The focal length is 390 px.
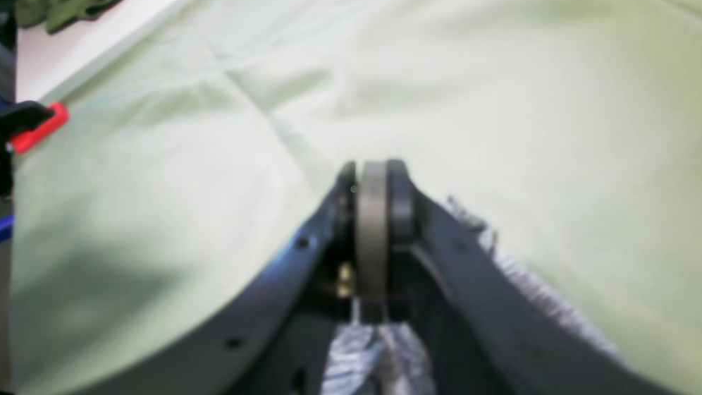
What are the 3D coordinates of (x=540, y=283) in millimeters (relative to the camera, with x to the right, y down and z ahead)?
(84, 38, 164)

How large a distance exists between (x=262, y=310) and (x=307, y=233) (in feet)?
0.083

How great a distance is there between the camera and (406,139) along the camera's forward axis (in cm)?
23.7

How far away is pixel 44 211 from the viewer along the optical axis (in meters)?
0.340

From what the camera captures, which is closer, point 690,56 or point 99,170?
point 690,56

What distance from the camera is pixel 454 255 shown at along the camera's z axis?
7.7 cm

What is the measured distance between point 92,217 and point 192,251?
0.364 feet

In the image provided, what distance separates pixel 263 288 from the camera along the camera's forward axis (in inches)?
2.83

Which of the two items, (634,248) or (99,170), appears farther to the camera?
(99,170)

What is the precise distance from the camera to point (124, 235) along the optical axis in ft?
0.940

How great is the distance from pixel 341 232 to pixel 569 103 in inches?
7.07

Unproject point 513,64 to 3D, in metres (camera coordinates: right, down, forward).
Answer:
(0.102, -0.083, 0.238)

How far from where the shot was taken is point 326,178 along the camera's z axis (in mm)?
244

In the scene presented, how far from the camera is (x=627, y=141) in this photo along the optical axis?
0.600ft

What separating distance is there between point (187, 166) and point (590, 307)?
27.5 centimetres

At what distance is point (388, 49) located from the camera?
0.290 m

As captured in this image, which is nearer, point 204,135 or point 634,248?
point 634,248

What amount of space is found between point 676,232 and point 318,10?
0.316 m

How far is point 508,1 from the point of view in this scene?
26.9 cm

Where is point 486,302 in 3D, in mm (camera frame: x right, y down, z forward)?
(23, 18, 64)

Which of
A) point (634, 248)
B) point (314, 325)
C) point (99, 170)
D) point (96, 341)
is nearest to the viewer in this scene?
point (314, 325)

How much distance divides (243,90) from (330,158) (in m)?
0.122

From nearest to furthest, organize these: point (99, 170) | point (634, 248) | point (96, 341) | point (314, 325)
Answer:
point (314, 325) → point (634, 248) → point (96, 341) → point (99, 170)
